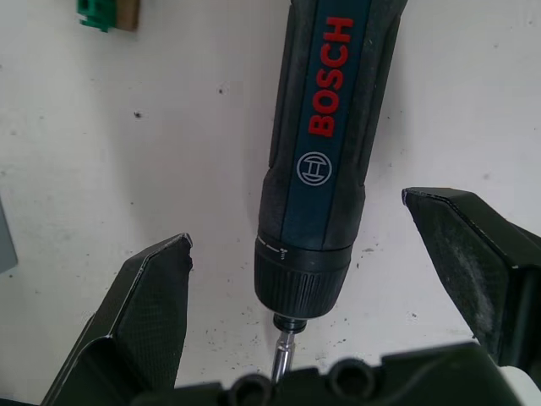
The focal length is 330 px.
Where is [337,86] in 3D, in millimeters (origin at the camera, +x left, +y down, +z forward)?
(-20, -35, 100)

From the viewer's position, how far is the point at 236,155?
0.473 feet

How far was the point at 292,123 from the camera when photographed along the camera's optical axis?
10.8 cm

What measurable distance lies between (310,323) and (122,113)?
0.433 feet

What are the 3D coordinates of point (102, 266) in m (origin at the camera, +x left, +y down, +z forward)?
(0.094, 0.035, 0.181)

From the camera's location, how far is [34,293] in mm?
201

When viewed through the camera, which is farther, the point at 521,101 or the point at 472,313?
the point at 521,101

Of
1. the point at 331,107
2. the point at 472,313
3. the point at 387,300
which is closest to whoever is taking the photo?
the point at 472,313

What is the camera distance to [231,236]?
15.5cm

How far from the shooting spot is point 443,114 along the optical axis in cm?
11.9

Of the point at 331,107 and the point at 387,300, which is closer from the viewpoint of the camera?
the point at 331,107

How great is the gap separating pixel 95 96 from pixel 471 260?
16.4 cm

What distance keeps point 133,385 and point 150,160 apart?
0.111 m

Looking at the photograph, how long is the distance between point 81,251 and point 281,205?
0.431 ft

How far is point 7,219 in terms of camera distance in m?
0.190

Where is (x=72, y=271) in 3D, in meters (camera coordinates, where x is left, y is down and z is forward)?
(0.115, 0.039, 0.188)

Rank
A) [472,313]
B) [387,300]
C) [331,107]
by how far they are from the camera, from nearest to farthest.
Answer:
[472,313]
[331,107]
[387,300]

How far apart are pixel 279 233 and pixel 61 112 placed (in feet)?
0.423

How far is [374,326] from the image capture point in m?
0.148

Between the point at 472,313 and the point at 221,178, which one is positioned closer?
the point at 472,313

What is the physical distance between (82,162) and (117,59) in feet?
0.181

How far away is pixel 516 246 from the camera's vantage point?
65 mm

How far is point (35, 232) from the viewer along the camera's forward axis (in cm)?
18.7
